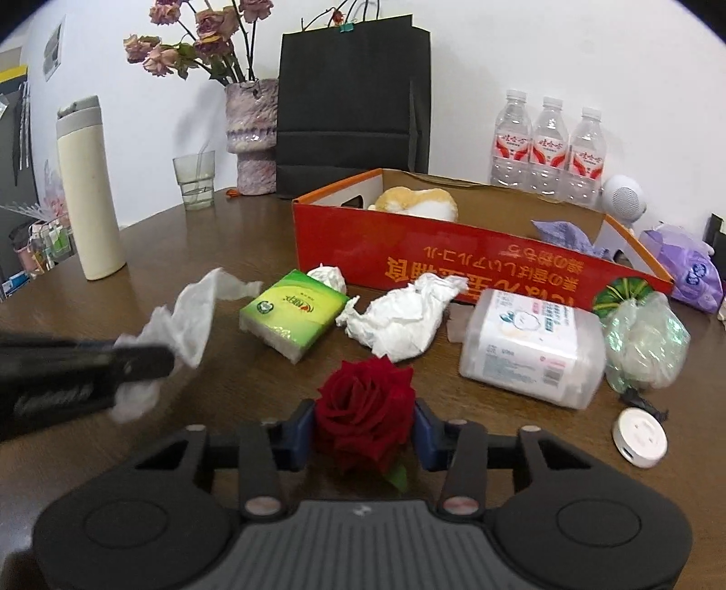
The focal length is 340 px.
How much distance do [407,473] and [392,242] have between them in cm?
17.1

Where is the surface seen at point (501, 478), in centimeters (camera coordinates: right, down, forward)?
(6.1, 6.7, 13.1)

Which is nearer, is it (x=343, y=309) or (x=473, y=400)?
(x=473, y=400)

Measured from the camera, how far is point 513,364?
6.61 inches

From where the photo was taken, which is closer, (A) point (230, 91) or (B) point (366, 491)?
(B) point (366, 491)

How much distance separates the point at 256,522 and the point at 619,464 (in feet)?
0.61

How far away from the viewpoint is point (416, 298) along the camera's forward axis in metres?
0.21

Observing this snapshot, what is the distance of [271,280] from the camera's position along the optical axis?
0.30 m

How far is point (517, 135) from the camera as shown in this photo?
1.353ft

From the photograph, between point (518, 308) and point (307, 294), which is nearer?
point (518, 308)

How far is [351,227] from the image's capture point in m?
0.26

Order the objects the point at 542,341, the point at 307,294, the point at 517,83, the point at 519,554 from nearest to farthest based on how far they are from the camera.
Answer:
1. the point at 519,554
2. the point at 542,341
3. the point at 307,294
4. the point at 517,83

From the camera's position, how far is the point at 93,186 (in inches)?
10.36

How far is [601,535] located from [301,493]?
0.12m

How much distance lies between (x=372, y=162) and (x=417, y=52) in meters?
0.20

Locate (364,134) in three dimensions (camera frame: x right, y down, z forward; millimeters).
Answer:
(1, -295, 454)

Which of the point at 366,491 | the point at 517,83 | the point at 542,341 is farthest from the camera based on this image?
the point at 517,83

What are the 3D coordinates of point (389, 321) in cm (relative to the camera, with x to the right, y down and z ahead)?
(1.6, -0.4, 20.4)

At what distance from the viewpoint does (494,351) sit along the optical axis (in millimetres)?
171

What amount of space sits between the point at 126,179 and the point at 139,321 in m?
1.08

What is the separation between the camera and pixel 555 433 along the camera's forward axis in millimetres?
159

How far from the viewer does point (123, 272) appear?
12.94 inches

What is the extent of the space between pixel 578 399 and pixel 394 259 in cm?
16.8
